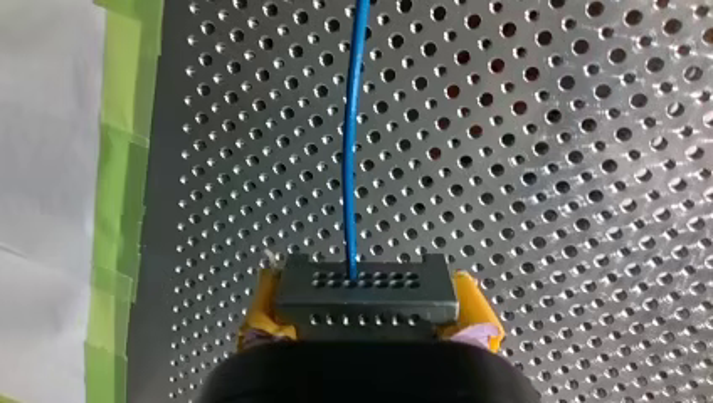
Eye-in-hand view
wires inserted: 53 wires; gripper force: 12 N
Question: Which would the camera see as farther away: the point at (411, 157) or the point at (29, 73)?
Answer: The point at (29, 73).

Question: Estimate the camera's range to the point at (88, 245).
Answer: Approx. 42 cm.

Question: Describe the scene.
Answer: A gripper with yellow-orange fingers holds a dark grey connector-like block with a blue wire running up from it. Behind it is a metal surface full of round holes. Strips of green tape and a white area run along the left side.

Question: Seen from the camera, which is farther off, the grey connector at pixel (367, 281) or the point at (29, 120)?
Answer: The point at (29, 120).

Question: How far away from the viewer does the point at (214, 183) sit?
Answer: Approx. 37 cm.

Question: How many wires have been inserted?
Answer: 53 wires have been inserted.

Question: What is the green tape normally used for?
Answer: Tape is normally used to stick things together or hold them in place.

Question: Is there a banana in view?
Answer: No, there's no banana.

